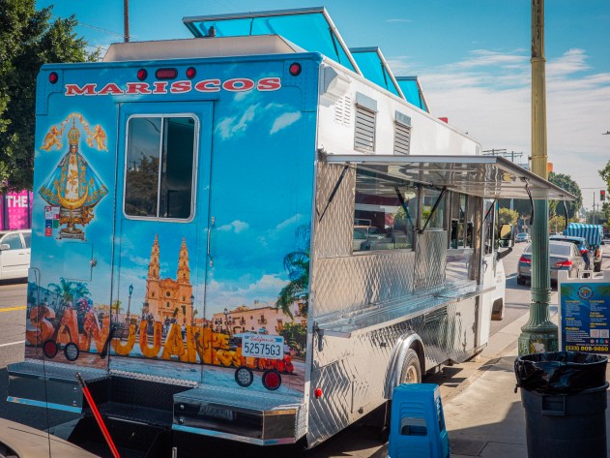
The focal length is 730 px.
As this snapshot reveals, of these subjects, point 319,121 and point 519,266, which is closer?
point 319,121

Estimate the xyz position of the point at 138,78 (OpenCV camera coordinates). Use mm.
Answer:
(-1294, -1166, 5646)

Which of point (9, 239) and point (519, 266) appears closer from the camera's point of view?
point (9, 239)

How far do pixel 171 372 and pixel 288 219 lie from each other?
147cm

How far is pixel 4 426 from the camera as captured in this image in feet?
12.7

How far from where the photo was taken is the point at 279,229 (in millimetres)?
5226

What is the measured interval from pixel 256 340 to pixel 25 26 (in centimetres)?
2060

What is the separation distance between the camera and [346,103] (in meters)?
5.66

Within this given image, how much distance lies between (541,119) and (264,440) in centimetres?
689

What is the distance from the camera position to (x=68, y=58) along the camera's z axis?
23.6 meters

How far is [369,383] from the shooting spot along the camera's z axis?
615 centimetres

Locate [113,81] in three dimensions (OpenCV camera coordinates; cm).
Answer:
(-151, -116, 573)

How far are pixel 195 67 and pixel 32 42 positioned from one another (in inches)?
771

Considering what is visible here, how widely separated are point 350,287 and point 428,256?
7.94 feet

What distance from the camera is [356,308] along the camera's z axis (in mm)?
6028

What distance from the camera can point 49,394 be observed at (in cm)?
552

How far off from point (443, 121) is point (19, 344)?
6763mm

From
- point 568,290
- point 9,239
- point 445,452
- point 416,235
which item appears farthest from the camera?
point 9,239

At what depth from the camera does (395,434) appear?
5.13 m

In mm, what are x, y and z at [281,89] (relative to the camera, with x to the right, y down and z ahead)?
(-168, -1008, 5257)

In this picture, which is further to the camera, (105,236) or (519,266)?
(519,266)

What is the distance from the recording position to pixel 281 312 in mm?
5183

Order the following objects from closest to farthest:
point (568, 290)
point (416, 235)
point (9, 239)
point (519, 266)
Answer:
point (416, 235) → point (568, 290) → point (9, 239) → point (519, 266)
